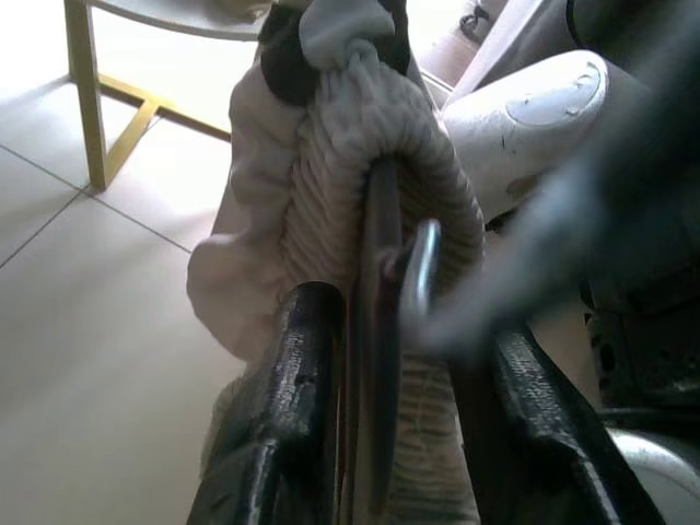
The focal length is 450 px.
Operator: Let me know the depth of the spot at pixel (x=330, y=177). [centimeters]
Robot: 10.1
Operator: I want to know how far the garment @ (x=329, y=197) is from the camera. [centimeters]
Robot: 10.5
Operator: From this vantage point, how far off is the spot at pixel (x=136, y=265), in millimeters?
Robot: 788
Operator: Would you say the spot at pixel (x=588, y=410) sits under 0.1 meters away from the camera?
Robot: Yes
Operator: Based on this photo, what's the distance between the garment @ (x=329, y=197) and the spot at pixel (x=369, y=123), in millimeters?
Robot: 20
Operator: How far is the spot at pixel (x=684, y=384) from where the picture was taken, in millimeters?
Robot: 194
